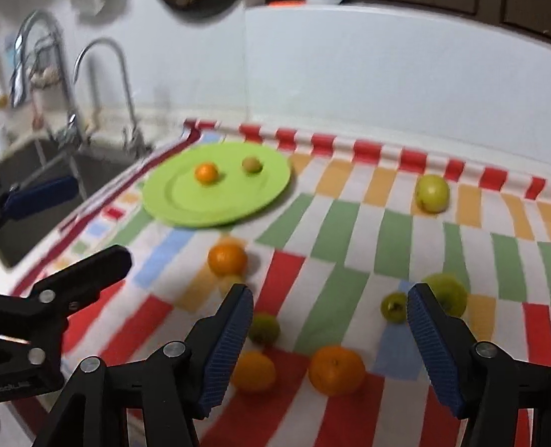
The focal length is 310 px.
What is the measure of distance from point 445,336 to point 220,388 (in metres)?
0.068

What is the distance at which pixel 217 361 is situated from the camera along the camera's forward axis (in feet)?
0.274

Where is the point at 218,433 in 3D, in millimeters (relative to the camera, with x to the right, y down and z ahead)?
(-51, 159, 193)

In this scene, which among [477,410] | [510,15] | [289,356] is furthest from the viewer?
[510,15]

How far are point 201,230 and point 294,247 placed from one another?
4.74 inches

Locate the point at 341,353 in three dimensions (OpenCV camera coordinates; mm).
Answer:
(45, 96, 209)

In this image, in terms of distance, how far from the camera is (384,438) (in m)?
0.177

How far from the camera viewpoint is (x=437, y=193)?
1.144ft

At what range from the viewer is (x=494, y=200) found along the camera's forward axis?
382 mm

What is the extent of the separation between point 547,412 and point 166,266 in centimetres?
34.6

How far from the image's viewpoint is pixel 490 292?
0.262 m

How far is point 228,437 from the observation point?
0.626 feet

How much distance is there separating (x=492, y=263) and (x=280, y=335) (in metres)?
0.251

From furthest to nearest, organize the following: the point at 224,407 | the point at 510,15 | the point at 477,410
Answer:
the point at 510,15, the point at 224,407, the point at 477,410

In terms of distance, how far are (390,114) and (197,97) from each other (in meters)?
0.378

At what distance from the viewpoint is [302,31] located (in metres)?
0.410

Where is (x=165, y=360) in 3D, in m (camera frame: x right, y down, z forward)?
(-0.032, 0.038, 0.076)

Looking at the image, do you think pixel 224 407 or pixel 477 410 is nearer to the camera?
pixel 477 410

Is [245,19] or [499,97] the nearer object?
[499,97]

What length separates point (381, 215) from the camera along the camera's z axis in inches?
14.87

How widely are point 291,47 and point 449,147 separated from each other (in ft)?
0.980

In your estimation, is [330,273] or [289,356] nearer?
[289,356]

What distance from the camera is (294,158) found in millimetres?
506
